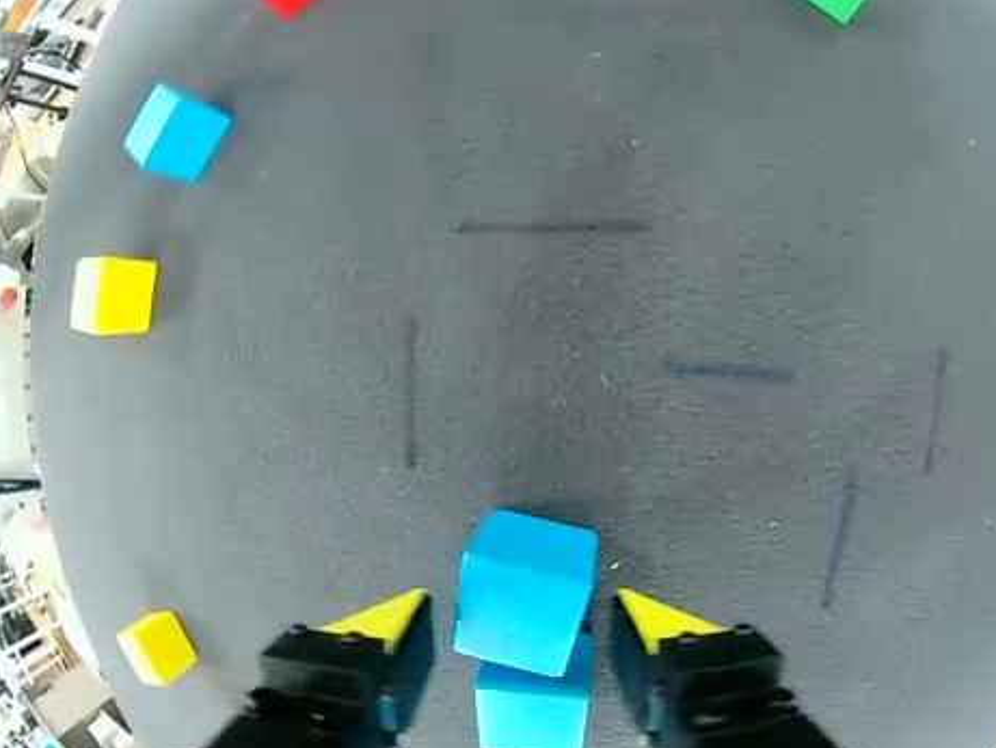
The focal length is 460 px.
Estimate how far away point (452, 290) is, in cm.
11.9
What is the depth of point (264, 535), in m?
0.144
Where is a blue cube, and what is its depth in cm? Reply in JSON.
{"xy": [530, 716], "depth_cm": 10.4}
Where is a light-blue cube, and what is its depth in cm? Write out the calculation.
Location: (526, 565)
Edges: (460, 577), (586, 607)
Apparent size = √((586 − 460)² + (607 − 577)²) = 130 px
True size ≈ 2.9 cm
Depth = focal length × true size / apparent size = 460 × 2.9 / 130 = 10.3 cm
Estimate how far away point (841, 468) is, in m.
0.111
